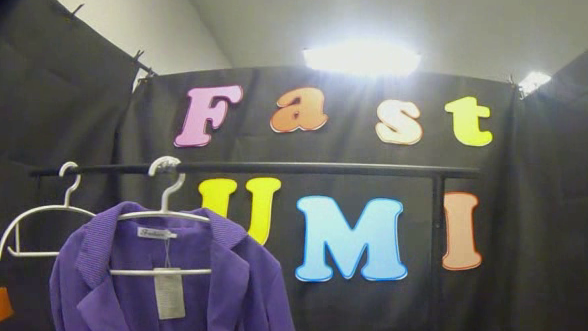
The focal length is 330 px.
Of point <238, 60> and point <447, 172>, nearest the camera position is point <447, 172>.
Relative to the camera, point <270, 102> sits at a depth of 4.5 ft.
Measured from the camera, the closer of point <529, 191> and point <280, 142> is point <529, 191>.
The distance between the lens and point <319, 56> is 9.4 ft.
